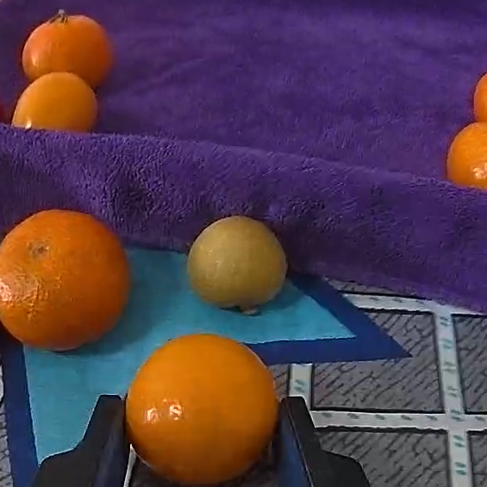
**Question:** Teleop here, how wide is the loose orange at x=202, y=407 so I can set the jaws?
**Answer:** It's about 3.2 cm across.

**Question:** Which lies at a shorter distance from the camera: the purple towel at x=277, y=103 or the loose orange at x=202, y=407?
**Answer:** The loose orange sits closer.

